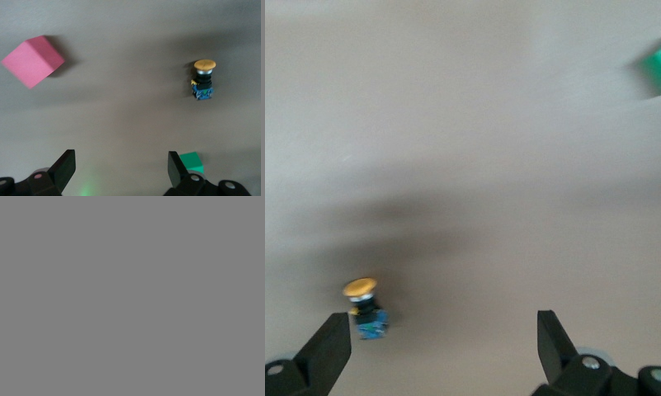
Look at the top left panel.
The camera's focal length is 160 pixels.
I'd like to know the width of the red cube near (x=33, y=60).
To grasp the red cube near (x=33, y=60), the gripper must open about 80 millimeters.
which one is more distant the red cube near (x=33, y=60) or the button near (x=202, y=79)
Given the red cube near (x=33, y=60) and the button near (x=202, y=79), the farther one from the lens is the button.
